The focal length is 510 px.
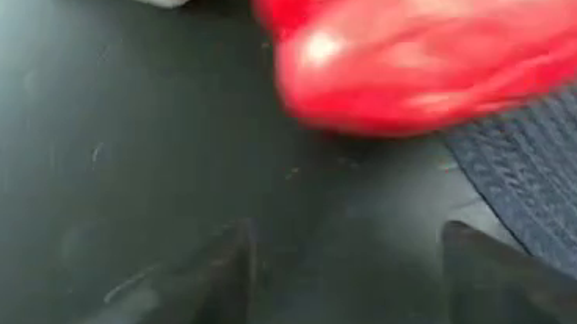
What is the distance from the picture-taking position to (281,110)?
160 millimetres

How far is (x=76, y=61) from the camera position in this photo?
0.550ft

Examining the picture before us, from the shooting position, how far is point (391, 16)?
96 millimetres

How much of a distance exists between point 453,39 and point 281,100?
0.243 ft

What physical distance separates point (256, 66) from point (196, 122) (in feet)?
0.09

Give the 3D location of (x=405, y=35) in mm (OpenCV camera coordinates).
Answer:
(22, -24, 95)

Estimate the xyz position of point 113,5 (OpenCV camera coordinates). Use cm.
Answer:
(-5.8, -5.3, 17.0)

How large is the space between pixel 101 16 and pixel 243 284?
0.390 ft

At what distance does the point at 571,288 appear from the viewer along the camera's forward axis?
2.85 inches

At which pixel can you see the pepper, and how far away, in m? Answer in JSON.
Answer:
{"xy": [431, 16], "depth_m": 0.094}

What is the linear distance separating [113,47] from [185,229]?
2.53 inches

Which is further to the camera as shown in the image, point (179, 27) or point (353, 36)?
point (179, 27)

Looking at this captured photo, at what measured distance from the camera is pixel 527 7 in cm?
9.3

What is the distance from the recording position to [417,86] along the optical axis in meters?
0.10

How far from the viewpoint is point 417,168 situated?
0.15 metres

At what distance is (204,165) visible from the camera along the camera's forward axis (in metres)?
0.16

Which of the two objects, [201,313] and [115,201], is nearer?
[201,313]

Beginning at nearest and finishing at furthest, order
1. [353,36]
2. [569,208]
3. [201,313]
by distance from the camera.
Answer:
[201,313]
[353,36]
[569,208]
